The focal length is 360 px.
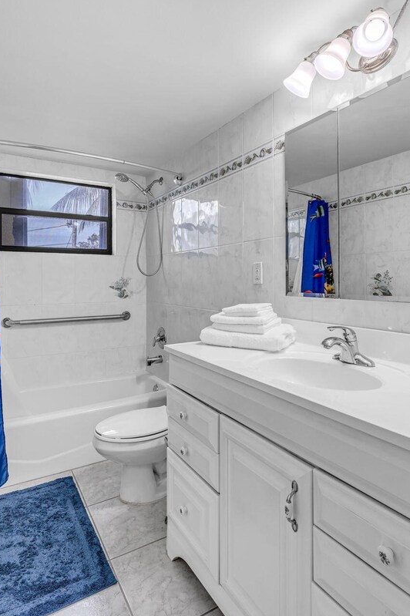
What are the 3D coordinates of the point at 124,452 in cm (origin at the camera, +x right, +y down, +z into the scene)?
(-39, 70, 184)

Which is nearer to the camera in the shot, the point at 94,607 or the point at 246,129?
the point at 94,607

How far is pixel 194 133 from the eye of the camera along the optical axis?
7.32 ft

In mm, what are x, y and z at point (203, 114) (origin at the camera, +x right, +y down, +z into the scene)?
(-6, -1077, 1965)

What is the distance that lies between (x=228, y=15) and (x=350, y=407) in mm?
1337

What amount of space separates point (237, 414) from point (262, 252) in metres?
0.96

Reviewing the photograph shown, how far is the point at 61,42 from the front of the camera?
1.37 m

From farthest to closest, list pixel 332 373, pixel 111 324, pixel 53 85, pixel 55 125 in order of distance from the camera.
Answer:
pixel 111 324
pixel 55 125
pixel 53 85
pixel 332 373

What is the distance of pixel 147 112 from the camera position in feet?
6.43

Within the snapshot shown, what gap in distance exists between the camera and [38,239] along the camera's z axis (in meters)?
2.75

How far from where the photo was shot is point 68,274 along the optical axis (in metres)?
2.84

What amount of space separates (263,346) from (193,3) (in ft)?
3.98

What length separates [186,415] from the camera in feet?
4.48

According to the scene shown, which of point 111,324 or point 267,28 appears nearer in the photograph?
point 267,28

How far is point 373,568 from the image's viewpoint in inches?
28.0

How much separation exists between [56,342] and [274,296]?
1.84 meters

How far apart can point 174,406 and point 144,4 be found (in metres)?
1.44

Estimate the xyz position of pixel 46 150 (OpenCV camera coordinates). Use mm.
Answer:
(-1027, -1025, 2330)

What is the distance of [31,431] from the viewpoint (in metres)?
2.30

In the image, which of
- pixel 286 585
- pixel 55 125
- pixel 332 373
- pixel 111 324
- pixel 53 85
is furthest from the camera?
pixel 111 324

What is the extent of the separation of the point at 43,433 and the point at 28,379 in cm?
56

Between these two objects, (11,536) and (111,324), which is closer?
(11,536)

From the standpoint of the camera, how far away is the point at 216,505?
4.00 feet
